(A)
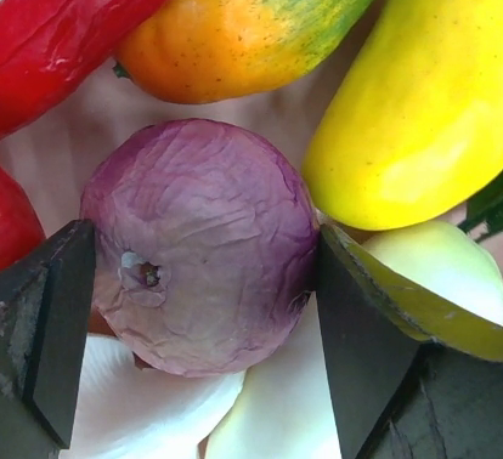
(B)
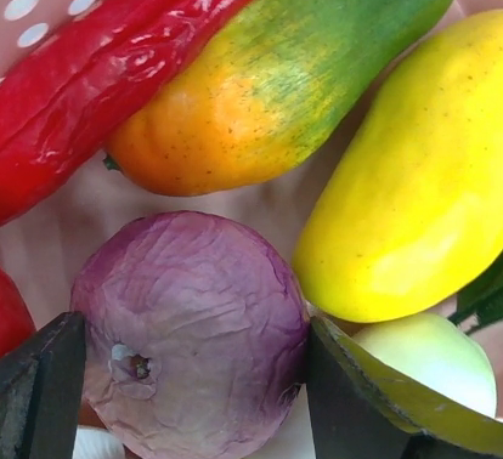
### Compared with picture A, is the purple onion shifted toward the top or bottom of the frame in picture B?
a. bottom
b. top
a

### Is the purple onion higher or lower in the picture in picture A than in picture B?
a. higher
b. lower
a

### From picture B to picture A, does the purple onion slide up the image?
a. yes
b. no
a

